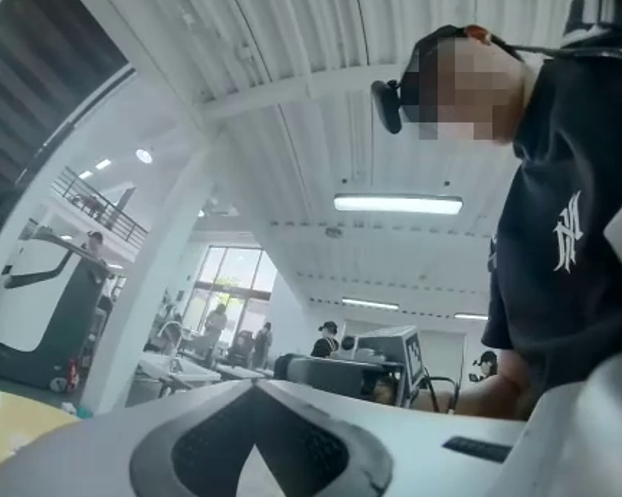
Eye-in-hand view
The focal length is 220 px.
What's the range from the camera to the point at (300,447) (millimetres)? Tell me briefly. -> The distance between the lens and the point at (300,447) is 66 mm.
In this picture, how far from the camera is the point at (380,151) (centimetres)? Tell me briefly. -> In this image, the depth of the point at (380,151) is roughly 194.3 cm.
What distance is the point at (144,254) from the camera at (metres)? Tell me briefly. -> The point at (144,254) has a depth from the camera of 1.233 m.
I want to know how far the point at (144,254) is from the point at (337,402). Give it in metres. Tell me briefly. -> distance from the point at (144,254) to the point at (337,402) is roughly 1.633 m
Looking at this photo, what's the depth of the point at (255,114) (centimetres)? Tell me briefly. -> The depth of the point at (255,114) is 174.0 cm.
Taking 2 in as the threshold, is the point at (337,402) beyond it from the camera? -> yep
